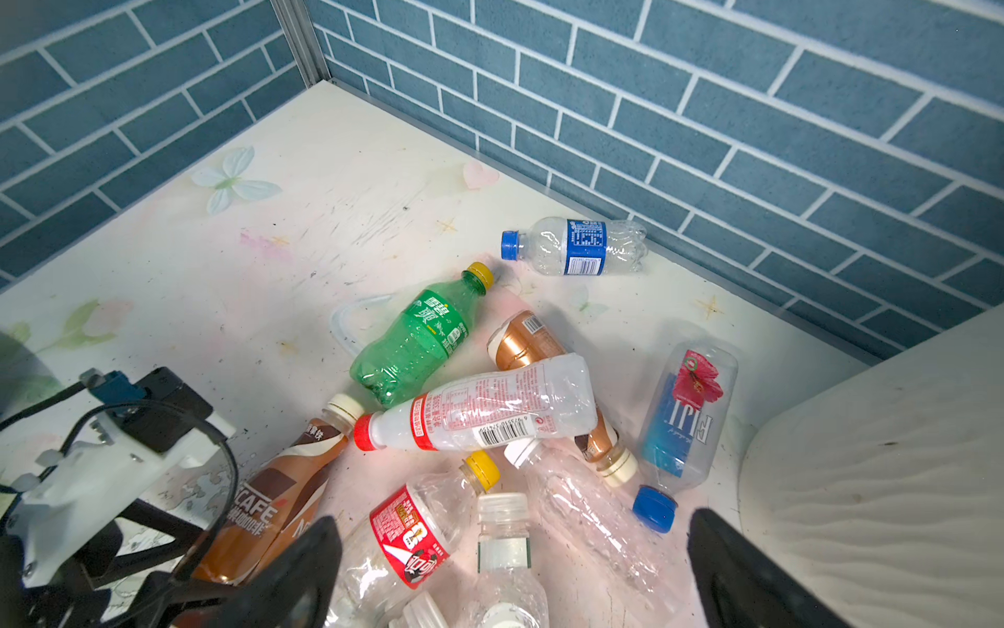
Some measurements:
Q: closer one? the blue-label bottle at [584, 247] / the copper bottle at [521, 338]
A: The copper bottle.
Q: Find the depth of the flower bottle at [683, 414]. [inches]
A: ~11.9 in.
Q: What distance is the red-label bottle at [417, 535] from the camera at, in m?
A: ~0.247 m.
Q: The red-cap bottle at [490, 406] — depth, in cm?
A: ~26.6 cm.
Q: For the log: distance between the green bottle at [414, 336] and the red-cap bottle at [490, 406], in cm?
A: ~9.9 cm.
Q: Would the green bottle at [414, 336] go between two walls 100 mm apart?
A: Yes.
